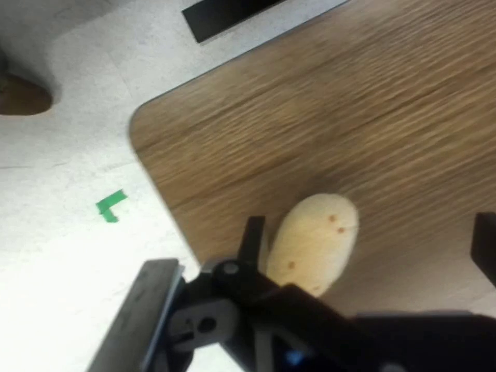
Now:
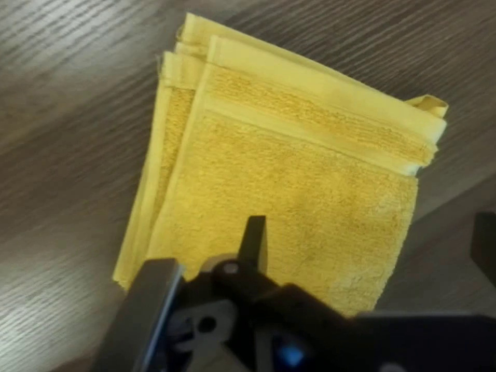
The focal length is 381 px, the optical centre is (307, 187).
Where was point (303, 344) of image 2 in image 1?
on the gripper
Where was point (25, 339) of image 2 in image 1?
hidden
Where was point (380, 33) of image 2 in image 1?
out of view
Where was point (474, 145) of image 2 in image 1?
out of view
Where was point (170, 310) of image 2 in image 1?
on the gripper
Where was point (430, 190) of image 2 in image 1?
out of view
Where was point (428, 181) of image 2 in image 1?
out of view
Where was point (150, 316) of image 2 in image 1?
on the gripper
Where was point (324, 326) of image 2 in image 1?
on the gripper
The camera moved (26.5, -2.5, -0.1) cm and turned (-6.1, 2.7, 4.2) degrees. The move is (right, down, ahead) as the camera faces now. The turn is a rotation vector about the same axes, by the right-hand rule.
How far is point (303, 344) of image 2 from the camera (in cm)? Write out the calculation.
In image 1: it moves with the camera, so can't triangulate
Depth by eye ≈ 8.3 cm
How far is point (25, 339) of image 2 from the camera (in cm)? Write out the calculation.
In image 1: hidden, so can't triangulate
Depth by eye ≈ 25.6 cm
